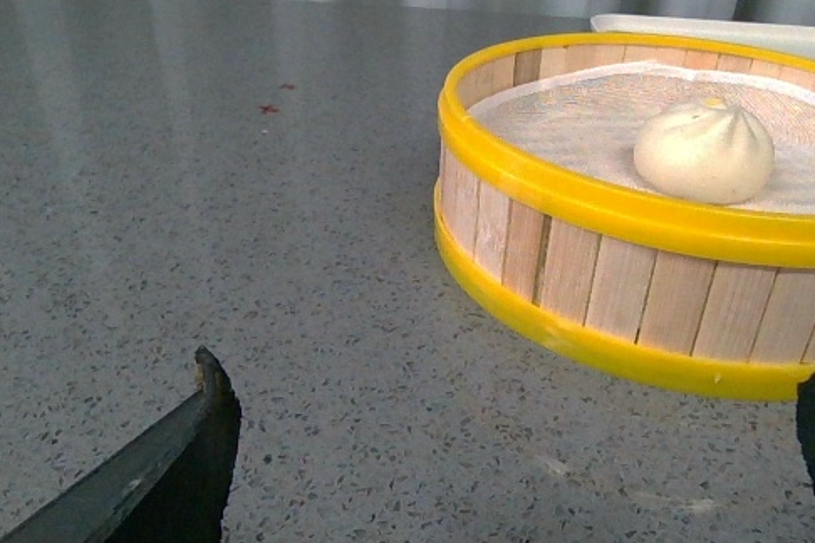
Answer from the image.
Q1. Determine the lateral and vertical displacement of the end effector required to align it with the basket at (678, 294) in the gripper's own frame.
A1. You'd move 6.1 cm to the right and 4.2 cm down.

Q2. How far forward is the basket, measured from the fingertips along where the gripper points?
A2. The basket is 9.5 cm ahead.

